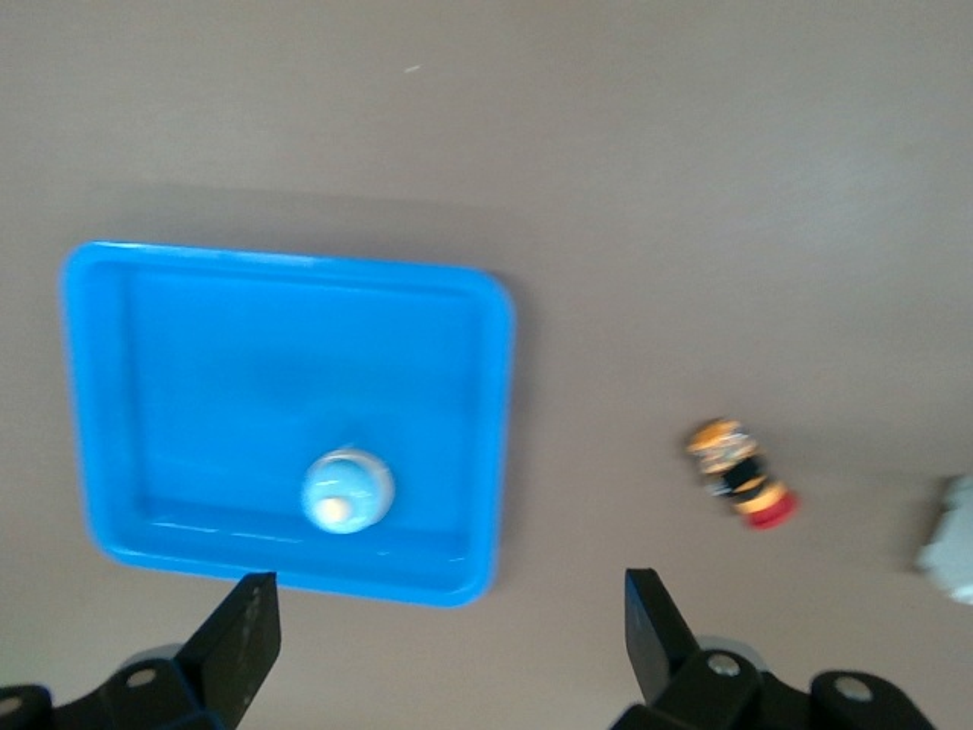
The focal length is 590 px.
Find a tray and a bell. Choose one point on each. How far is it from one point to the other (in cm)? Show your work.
Tray: pixel (199, 336), depth ~ 45.6 cm
Bell: pixel (347, 490), depth ~ 43.5 cm
Offset in the image plane ~ 16.6 cm
Depth offset = 45.6 - 43.5 = 2.1 cm
Straight-line distance = sqrt(offset in the image plane**2 + depth offset**2) = sqrt(16.6**2 + 2.1**2) = 16.7 cm
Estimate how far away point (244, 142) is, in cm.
41.9
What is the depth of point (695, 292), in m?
0.41
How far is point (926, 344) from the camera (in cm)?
40.1
